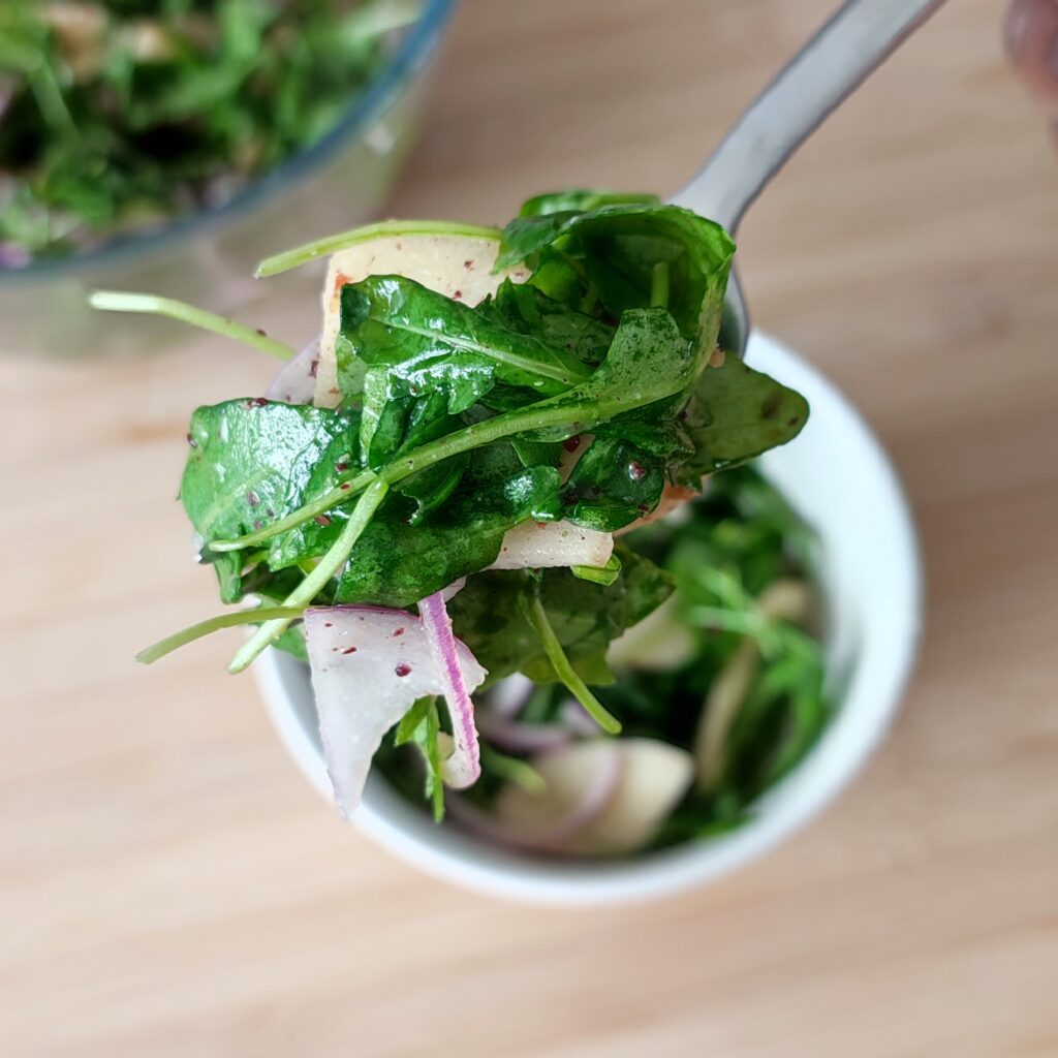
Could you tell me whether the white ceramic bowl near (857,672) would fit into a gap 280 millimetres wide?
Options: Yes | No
Yes
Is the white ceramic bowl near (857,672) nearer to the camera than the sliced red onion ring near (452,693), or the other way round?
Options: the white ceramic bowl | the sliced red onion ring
the sliced red onion ring
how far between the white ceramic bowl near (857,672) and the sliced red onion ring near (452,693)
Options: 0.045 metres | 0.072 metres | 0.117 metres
0.117 metres
